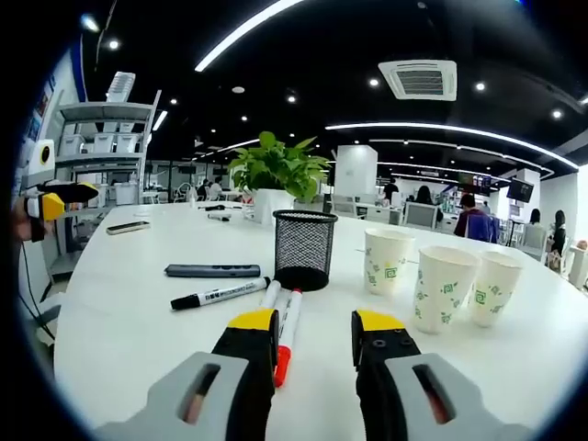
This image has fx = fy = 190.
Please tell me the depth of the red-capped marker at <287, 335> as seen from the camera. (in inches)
6.0
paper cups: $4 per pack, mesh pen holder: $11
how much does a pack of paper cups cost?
a pack of paper cups costs $4.
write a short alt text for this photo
a gripper's view of a white table with markers, a black mesh cup, paper cups and a potted plant in a big office.
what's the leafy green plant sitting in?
a white pot
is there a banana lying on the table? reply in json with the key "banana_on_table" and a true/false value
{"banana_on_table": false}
